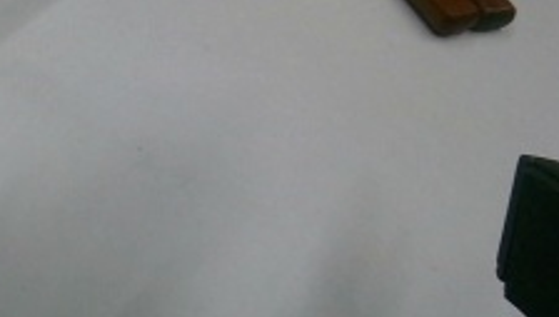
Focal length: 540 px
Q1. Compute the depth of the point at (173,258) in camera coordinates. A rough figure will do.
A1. That's 0.14 metres.

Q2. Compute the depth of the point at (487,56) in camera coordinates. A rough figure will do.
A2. That's 0.22 metres.

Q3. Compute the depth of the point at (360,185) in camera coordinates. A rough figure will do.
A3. That's 0.17 metres.

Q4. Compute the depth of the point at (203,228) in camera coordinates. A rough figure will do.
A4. That's 0.15 metres.

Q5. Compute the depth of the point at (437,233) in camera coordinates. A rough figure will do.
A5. That's 0.17 metres.

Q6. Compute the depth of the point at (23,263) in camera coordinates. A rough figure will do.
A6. That's 0.13 metres.

